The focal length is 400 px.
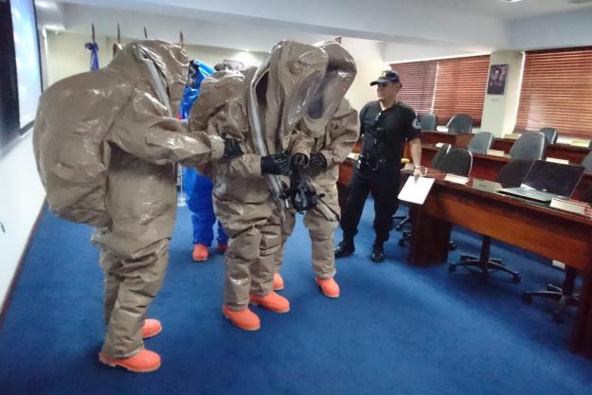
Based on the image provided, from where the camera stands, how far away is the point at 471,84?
24.9 feet

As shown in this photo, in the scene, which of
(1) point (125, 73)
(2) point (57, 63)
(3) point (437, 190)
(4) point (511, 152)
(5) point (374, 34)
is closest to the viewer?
(1) point (125, 73)

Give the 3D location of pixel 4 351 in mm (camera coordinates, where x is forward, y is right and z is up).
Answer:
(1757, -1272, -673)

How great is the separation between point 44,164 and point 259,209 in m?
0.92

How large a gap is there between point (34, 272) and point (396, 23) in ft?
18.0

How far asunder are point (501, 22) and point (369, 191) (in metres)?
5.22

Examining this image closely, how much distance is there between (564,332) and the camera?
86.7 inches

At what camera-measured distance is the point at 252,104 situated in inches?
72.2

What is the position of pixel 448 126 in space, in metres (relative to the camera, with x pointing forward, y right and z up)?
(7.25, 2.74, 1.28)

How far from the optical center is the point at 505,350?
6.60 ft

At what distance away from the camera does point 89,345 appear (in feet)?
6.02

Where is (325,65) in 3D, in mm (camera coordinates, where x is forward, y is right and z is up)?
(1839, 134, 601)

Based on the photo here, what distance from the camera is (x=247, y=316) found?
2.05 metres

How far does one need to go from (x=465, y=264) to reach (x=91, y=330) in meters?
2.43

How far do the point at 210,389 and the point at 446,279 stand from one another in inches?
72.5

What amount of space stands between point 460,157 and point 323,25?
2.97 metres

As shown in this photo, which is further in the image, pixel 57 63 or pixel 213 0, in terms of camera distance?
pixel 57 63

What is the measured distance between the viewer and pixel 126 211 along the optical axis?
1.49 m

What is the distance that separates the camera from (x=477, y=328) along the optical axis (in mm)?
2197

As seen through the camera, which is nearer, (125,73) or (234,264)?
(125,73)

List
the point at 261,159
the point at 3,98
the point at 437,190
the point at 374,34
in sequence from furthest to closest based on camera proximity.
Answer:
the point at 374,34 → the point at 437,190 → the point at 3,98 → the point at 261,159

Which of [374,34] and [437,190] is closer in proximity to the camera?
[437,190]

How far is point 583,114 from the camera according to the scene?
6.08m
